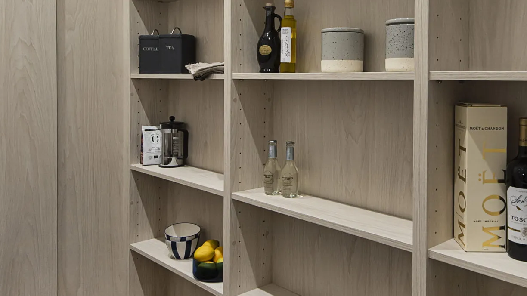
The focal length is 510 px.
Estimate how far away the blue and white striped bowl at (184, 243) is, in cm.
220.9
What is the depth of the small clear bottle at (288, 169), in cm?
175.7
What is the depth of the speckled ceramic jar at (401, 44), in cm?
137.7
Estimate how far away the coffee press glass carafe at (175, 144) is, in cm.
236.1
